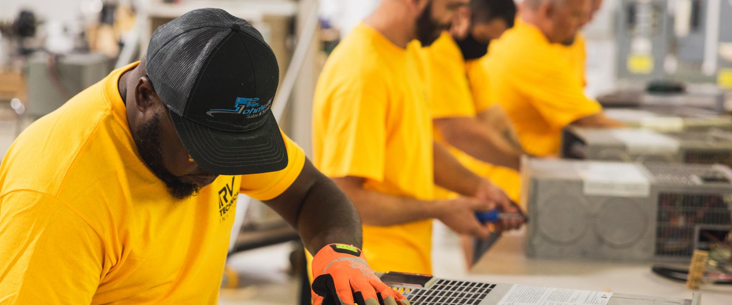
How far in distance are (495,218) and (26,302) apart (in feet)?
4.62

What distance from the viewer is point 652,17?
22.4ft

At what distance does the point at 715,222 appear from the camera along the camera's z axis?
85.5 inches

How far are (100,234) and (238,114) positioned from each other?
277 millimetres

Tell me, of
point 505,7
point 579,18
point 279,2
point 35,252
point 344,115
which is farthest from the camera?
point 279,2

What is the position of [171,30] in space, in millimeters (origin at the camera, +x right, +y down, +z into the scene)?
(-300, -187, 1181)

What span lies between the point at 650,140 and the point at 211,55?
1980mm

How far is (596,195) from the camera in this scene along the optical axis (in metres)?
2.16

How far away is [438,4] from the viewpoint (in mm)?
2037

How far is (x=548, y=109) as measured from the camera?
3135 millimetres

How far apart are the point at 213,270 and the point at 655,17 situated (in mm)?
6282

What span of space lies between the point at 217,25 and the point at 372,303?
1.59ft

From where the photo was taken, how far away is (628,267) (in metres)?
2.16

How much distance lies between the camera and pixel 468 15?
2758 millimetres

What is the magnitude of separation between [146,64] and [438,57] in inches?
60.7

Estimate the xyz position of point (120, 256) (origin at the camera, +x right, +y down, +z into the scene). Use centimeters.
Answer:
(-39, 17, 122)

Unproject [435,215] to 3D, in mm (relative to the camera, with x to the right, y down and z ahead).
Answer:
(186, 169, 2049)

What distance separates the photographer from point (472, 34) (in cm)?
278

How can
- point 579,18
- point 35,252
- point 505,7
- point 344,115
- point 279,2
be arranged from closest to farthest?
point 35,252
point 344,115
point 505,7
point 579,18
point 279,2

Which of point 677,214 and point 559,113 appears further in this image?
point 559,113

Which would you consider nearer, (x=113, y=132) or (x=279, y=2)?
(x=113, y=132)

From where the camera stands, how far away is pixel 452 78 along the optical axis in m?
2.59

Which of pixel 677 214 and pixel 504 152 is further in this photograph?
pixel 504 152
